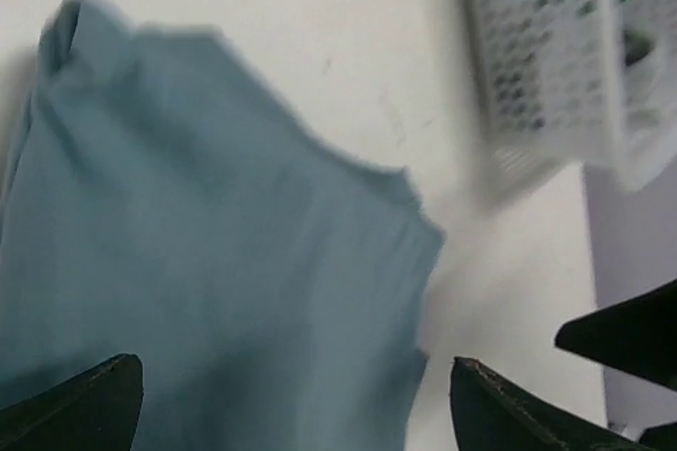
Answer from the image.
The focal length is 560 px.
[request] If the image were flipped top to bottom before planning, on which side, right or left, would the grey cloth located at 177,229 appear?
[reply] left
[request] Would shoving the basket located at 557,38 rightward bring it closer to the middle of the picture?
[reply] no
